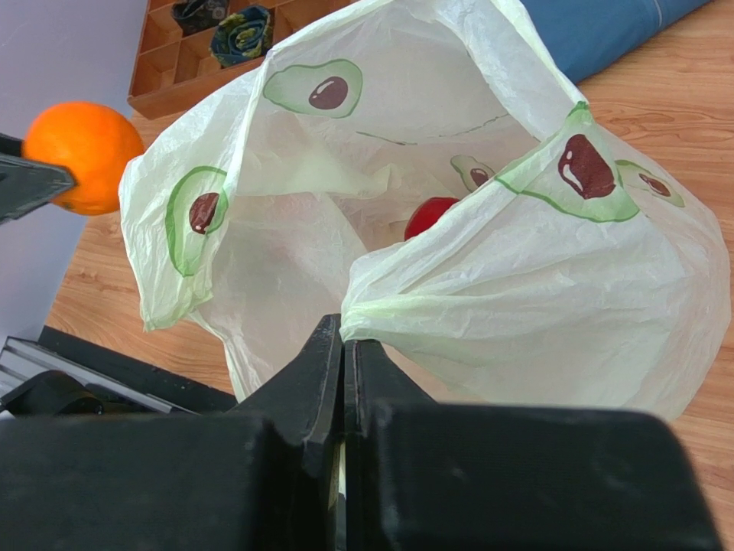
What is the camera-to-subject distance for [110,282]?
2.275ft

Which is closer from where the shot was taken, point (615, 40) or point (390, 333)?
point (390, 333)

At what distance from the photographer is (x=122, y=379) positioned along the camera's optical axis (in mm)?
632

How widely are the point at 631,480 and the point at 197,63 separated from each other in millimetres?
840

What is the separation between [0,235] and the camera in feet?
2.25

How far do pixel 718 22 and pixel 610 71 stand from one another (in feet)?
0.33

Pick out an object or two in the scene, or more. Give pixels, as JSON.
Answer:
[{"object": "plastic bag", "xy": [503, 298]}]

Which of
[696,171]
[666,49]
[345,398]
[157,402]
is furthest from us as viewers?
[157,402]

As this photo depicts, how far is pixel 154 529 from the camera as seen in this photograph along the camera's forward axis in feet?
0.10

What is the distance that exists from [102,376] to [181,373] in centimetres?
13.5

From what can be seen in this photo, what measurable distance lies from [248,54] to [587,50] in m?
0.42

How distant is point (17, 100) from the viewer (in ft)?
2.17

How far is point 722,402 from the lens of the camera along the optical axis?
40.2 centimetres

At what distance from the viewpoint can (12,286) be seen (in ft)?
2.35

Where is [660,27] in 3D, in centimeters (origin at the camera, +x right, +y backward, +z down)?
(28.5, -48.8, -24.1)

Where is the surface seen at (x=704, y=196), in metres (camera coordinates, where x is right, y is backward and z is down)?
(0.302, -0.452, -0.071)

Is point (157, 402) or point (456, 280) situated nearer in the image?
point (456, 280)

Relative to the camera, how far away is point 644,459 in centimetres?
3.3
